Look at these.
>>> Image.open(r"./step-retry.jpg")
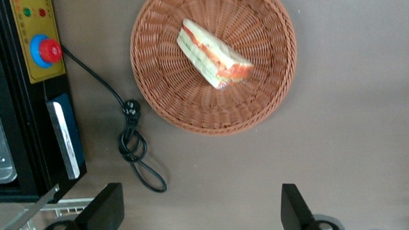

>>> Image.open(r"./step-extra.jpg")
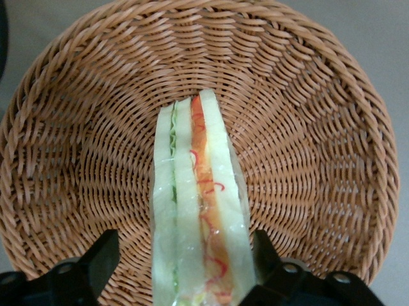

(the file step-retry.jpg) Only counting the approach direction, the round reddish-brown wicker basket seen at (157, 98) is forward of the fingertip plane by 353mm.
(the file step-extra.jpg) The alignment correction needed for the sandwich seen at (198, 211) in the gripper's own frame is 8mm right and 29mm up.
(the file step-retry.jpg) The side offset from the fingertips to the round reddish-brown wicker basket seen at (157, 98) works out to 114mm left.
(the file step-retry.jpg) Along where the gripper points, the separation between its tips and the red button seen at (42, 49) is 312mm.
